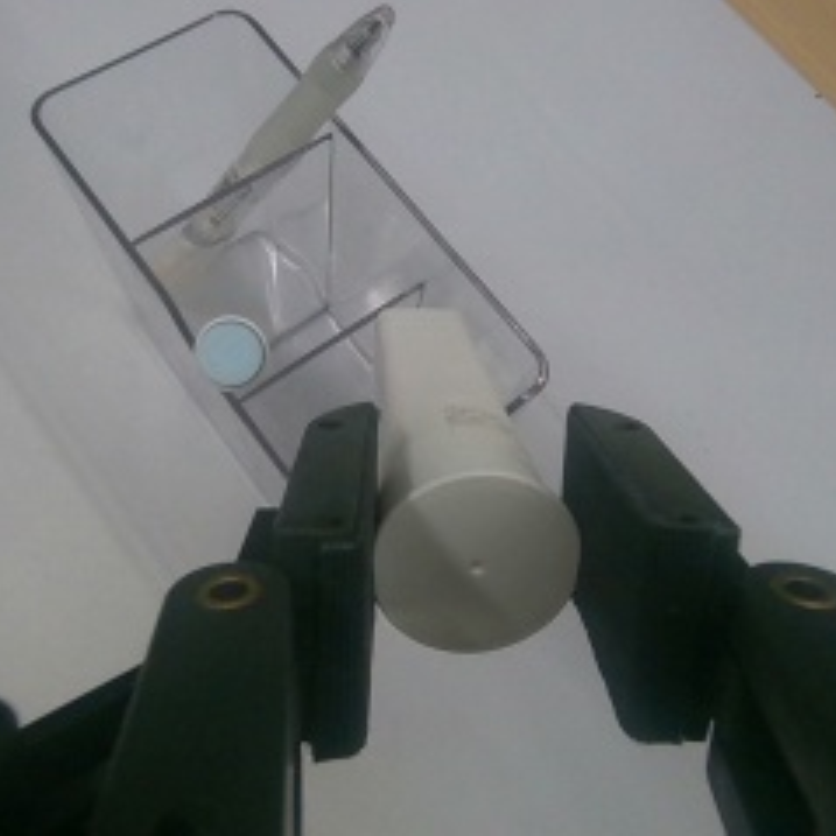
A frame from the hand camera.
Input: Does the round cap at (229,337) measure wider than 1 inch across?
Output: No
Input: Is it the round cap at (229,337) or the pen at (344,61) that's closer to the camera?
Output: The round cap
